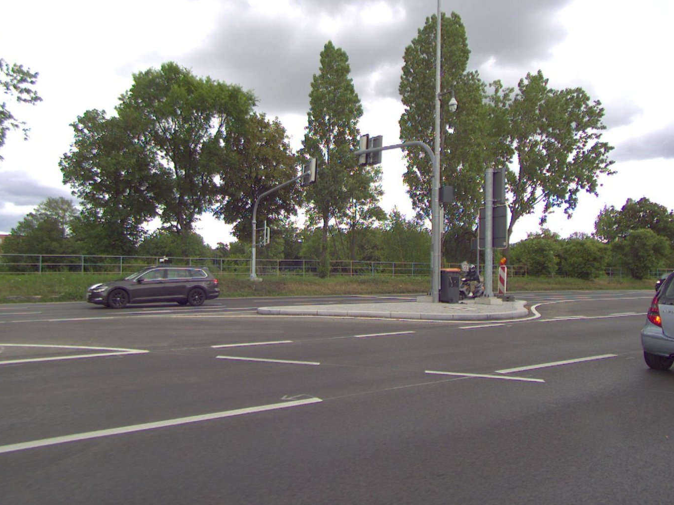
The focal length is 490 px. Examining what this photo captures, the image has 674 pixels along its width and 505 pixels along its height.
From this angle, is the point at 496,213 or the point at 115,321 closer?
the point at 115,321

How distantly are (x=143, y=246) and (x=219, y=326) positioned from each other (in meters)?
24.4

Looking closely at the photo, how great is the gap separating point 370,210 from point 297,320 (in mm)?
34223

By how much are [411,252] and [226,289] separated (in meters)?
33.7

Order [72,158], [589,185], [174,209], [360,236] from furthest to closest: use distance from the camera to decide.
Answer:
[589,185] → [360,236] → [174,209] → [72,158]

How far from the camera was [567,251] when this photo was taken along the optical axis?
49.7 metres

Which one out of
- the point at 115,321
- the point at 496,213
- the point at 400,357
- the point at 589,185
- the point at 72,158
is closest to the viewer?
the point at 400,357

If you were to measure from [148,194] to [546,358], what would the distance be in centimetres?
2969

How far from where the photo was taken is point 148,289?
655 inches

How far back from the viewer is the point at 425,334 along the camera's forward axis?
9.91 m

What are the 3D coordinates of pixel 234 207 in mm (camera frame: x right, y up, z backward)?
(-7858, 3325, -36821)

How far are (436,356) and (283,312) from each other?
602 centimetres

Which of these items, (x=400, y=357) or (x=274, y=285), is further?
(x=274, y=285)

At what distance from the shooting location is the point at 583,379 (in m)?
6.74

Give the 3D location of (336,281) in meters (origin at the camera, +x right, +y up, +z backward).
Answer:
(-0.11, -1.78, -31.51)

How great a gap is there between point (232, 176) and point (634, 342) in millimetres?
28880

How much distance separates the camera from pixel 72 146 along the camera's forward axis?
27.0m

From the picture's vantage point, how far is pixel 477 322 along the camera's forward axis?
1205cm

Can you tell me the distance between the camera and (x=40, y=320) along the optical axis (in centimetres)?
1147

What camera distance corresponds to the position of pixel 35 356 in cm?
670

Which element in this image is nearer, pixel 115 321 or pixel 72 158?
pixel 115 321

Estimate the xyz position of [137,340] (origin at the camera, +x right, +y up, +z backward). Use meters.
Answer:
(-3.52, -1.49, -8.28)

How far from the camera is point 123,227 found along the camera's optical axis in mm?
30186
